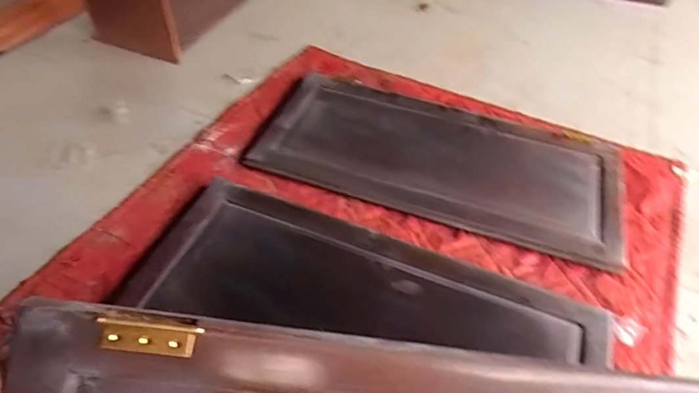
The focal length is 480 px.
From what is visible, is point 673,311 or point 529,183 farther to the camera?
point 529,183

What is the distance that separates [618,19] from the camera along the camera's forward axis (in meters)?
1.432

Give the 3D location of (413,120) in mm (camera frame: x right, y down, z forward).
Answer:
(139, -164, 1037)

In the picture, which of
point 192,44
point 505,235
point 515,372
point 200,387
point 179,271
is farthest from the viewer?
point 192,44

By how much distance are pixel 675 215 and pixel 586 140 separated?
0.769 ft

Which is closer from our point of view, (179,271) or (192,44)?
(179,271)

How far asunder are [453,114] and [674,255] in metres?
0.504

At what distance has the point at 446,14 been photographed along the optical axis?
5.007 ft

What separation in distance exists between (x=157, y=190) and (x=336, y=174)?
34.2 cm

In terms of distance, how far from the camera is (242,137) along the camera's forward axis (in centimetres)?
104.7

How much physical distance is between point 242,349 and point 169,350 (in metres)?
0.051

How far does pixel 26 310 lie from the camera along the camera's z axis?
326 mm

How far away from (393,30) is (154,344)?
134.0 centimetres

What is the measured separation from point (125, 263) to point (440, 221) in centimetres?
55.6

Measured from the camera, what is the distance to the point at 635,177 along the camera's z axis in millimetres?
987

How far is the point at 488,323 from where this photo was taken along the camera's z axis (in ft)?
2.345

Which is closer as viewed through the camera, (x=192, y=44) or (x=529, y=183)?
(x=529, y=183)

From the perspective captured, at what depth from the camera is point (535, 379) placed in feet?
1.351

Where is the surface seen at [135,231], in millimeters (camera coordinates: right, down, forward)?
(-373, 61, 833)

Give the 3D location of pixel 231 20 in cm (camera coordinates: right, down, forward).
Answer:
(-30.1, -45.1, 122.3)

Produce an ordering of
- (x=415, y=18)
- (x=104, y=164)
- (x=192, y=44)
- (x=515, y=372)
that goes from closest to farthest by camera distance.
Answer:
(x=515, y=372), (x=104, y=164), (x=192, y=44), (x=415, y=18)

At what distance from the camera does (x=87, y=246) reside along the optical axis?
2.682 feet

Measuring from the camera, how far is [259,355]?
0.362 meters
